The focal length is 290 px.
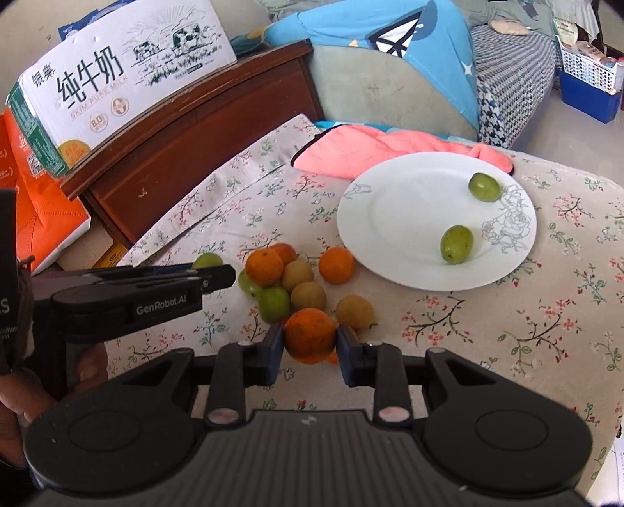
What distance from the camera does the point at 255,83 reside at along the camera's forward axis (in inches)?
16.66

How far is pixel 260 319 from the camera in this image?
0.256m

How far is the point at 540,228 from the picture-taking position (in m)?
0.219

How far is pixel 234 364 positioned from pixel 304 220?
0.263m

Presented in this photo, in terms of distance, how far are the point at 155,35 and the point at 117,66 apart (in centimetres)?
8.2

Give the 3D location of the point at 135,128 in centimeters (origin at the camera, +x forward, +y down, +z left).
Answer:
(32.0, -18.7, 23.9)

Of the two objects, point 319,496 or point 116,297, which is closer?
point 319,496

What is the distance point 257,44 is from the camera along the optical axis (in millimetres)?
520

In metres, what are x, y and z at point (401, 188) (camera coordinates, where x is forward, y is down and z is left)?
(0.307, -0.083, -0.104)

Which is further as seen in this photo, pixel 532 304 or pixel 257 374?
pixel 532 304

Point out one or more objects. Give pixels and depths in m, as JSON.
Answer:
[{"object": "milk carton box", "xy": [117, 74], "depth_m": 0.306}, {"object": "white plate", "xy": [394, 211], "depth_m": 0.287}, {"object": "pink towel", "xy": [390, 152], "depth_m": 0.341}, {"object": "dark wooden cabinet", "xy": [187, 137], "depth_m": 0.391}]

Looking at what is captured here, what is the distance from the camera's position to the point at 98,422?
0.145 feet

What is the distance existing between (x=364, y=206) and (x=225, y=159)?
0.898ft

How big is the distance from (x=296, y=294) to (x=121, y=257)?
18.98 inches

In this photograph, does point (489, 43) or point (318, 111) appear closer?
point (318, 111)

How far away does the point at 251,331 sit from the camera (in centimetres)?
25.0

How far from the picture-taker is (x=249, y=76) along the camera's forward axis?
398mm

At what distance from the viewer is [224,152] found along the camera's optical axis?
0.445 metres
